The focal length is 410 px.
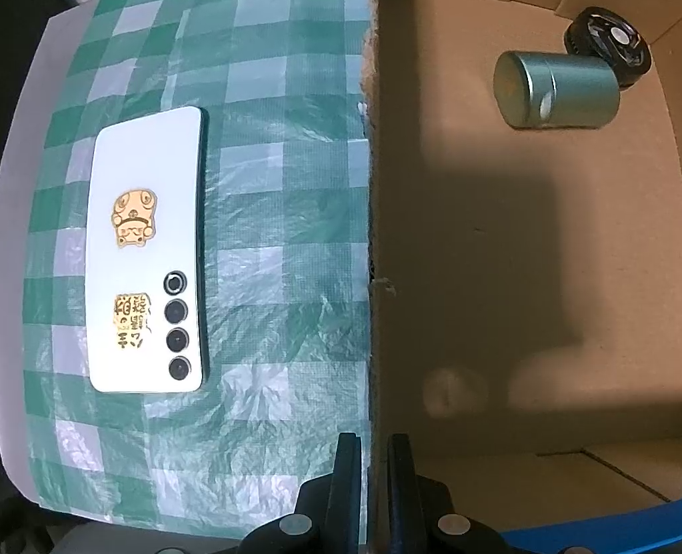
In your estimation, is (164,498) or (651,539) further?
(164,498)

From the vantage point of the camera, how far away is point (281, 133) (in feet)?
0.71

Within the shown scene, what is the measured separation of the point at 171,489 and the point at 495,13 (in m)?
0.36

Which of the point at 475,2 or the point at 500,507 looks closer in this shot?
the point at 500,507

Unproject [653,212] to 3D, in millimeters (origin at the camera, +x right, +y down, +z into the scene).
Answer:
(198, -50, 205)

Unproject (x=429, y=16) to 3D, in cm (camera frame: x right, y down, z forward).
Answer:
(5.3, -17.2, 22.3)

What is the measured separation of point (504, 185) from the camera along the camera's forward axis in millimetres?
209

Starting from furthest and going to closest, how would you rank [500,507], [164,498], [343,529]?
[164,498]
[500,507]
[343,529]

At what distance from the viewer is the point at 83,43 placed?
234 mm

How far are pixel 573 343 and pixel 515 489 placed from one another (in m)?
0.09

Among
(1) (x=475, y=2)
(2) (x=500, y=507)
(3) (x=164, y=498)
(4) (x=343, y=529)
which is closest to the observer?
(4) (x=343, y=529)

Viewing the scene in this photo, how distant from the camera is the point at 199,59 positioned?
0.739 feet

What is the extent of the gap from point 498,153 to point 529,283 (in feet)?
0.25

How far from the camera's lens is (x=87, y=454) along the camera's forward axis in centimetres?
20.1

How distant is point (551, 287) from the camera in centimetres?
20.2

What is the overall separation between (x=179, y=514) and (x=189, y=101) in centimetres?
24.4

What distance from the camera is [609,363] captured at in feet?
0.65

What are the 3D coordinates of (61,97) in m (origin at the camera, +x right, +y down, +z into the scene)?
(-0.206, -0.141, 0.228)

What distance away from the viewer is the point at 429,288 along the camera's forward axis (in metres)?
0.20

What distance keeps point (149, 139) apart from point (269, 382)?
6.24 inches

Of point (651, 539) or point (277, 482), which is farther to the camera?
point (277, 482)

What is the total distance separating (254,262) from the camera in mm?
210

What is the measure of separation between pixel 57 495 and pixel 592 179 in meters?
0.40
